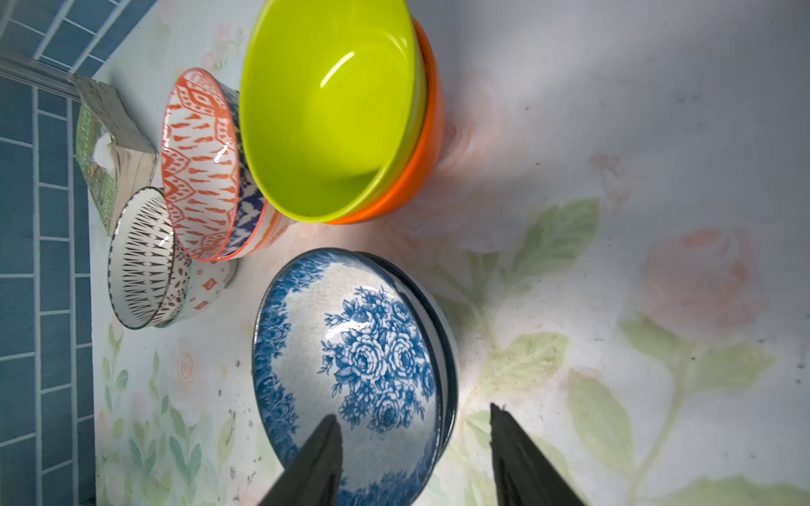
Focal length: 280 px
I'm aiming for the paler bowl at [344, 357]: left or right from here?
left

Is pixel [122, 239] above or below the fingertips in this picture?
above

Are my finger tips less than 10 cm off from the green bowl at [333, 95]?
nope

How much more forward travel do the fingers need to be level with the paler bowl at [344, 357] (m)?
0.072 m

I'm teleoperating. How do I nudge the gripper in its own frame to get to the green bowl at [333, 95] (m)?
0.047 m left, 0.095 m up, 0.133 m forward

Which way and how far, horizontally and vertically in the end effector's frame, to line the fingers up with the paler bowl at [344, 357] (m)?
0.041 m left, 0.042 m down

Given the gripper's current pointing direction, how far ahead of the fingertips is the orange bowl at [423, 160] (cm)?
8.2 cm

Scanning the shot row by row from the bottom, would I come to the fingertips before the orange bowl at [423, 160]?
yep

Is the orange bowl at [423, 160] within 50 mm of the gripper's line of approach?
nope

